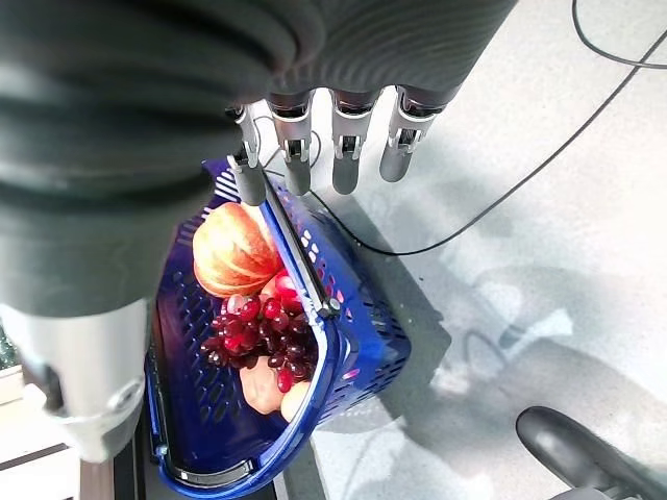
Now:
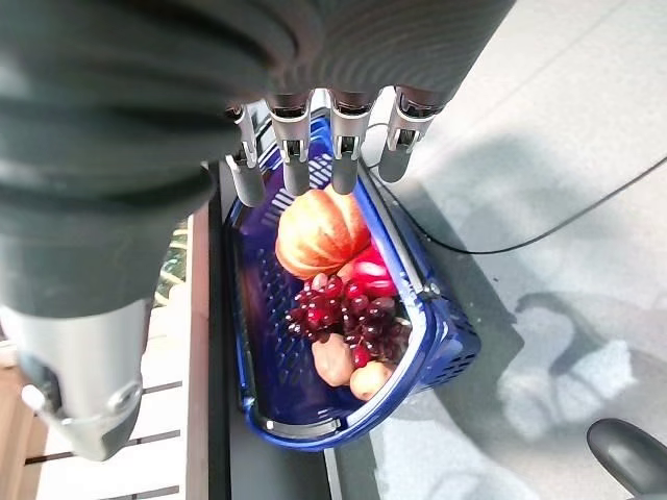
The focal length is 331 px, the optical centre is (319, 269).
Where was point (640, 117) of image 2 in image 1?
[535, 112]
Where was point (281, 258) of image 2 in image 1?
[200, 280]
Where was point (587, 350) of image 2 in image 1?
[507, 340]
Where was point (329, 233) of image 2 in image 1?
[246, 249]
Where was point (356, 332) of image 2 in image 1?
[281, 353]
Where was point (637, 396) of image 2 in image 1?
[556, 381]
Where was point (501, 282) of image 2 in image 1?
[426, 281]
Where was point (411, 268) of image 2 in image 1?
[310, 283]
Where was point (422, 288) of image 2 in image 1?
[321, 305]
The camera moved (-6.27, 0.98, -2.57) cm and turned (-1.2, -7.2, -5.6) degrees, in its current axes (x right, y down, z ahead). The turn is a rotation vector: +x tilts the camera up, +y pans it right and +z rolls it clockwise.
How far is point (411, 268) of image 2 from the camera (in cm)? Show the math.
In image 1: (310, 283)
Lens distortion: small
Corrected for the turn = (310, 283) rotated by (1.2, 7.2, 5.6) degrees = (351, 277)
Disparity in x = 351 - 411 = -60 px
Pixels from centre = 351 - 319 = 32 px
Depth = (focal length * move right - pixels from centre * move ahead) / disparity = (331 * (-6.27) - 32 * (-2.57)) / (-60) = (-2075.37 - (-82.24)) / (-60) = -1993.13 / (-60) = 33.2 cm
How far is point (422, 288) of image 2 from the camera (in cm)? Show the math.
In image 1: (321, 305)
Lens distortion: small
Corrected for the turn = (321, 305) rotated by (1.2, 7.2, 5.6) degrees = (360, 300)
Disparity in x = 360 - 422 = -62 px
Pixels from centre = 360 - 319 = 41 px
Depth = (focal length * move right - pixels from centre * move ahead) / disparity = (331 * (-6.27) - 41 * (-2.57)) / (-62) = (-2075.37 - (-105.37)) / (-62) = -1970 / (-62) = 31.8 cm
